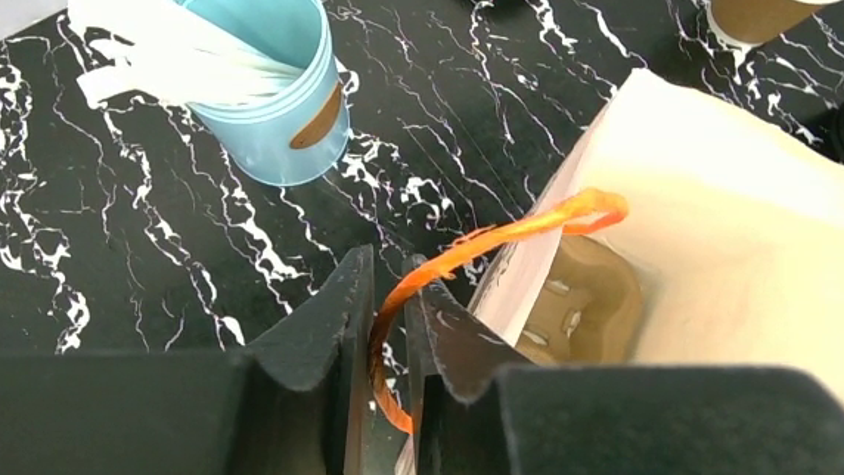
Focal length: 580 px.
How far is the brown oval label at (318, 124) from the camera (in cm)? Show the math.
True size: about 4.7 cm
Endpoints: (299, 148), (341, 96)
Size in pixels = sqrt((341 - 299)^2 + (148 - 96)^2) = 67 px
Depth = focal length * true size / size in pixels = 580 * 4.7 / 67 = 40.7 cm
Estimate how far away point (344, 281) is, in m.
0.117
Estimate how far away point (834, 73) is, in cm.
50.2
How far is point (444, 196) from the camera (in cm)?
47.5
